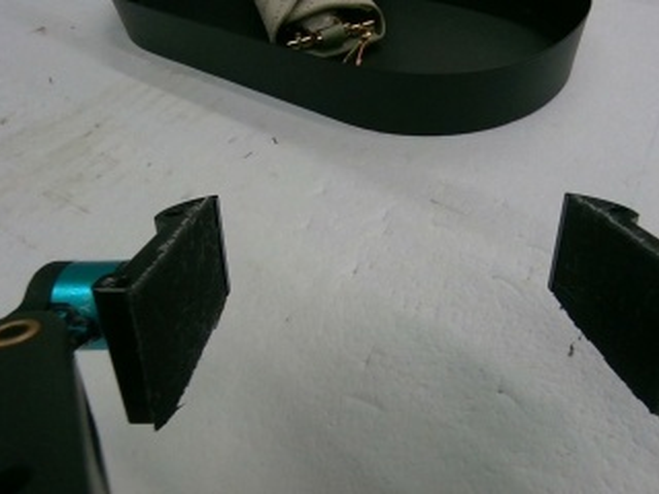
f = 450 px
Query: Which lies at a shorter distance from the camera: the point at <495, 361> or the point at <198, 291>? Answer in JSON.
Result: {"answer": "point at <198, 291>"}
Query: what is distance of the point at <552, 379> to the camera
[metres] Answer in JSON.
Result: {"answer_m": 0.120}
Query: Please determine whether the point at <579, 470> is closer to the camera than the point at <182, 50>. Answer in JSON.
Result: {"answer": true}
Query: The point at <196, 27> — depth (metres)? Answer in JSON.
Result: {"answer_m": 0.227}
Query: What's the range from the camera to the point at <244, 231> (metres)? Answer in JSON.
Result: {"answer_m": 0.168}
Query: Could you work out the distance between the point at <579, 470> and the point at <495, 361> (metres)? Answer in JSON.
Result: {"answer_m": 0.033}
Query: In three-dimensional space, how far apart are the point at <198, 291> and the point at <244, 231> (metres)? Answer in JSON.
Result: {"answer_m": 0.074}
